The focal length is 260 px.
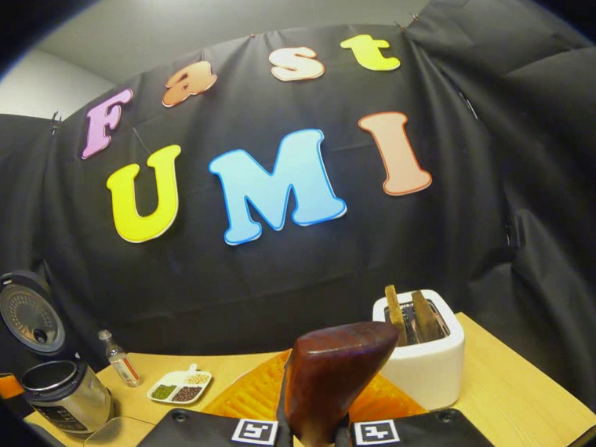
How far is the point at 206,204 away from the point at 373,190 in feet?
1.60

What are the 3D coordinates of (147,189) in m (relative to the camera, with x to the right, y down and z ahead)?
(-0.501, -0.140, 0.722)

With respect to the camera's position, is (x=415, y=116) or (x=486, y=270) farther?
(x=415, y=116)

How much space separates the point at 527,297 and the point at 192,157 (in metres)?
1.17

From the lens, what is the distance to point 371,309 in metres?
0.67

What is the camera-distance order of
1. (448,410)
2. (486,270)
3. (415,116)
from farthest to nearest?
(415,116), (486,270), (448,410)

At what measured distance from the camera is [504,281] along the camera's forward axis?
599 millimetres

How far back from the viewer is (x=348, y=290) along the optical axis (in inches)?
26.50

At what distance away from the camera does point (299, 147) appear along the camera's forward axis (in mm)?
712

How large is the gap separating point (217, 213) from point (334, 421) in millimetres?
703

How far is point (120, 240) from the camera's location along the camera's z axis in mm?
705

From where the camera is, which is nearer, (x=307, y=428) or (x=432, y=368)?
(x=307, y=428)

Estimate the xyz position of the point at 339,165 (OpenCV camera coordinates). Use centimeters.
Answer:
(11.6, -19.1, 70.3)

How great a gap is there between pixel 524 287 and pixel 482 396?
519mm

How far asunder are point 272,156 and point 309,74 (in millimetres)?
403

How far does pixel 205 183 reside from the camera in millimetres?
716

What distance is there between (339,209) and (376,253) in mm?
176

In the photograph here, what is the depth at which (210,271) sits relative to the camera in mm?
693

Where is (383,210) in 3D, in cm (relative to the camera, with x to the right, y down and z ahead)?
(24.1, -4.5, 68.7)

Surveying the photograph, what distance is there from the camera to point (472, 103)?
0.63 metres

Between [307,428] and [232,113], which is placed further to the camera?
[232,113]

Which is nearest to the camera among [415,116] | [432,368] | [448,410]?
[448,410]

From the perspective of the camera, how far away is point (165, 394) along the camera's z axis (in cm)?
40.5
